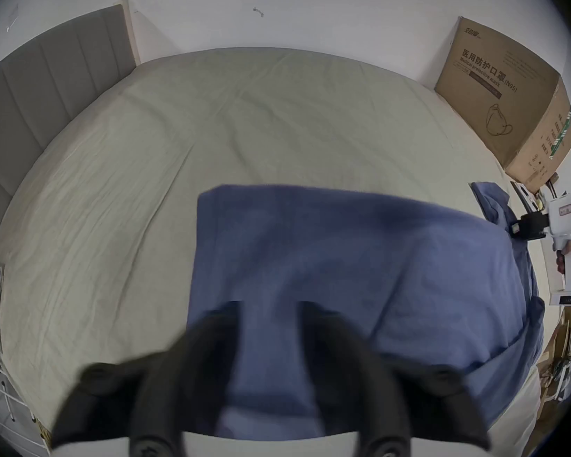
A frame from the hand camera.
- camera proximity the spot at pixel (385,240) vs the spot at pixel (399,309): spot at pixel (399,309)
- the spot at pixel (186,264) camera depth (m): 0.158
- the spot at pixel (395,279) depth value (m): 0.165
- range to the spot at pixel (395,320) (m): 0.146
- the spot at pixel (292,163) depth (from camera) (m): 0.229
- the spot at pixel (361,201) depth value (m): 0.199
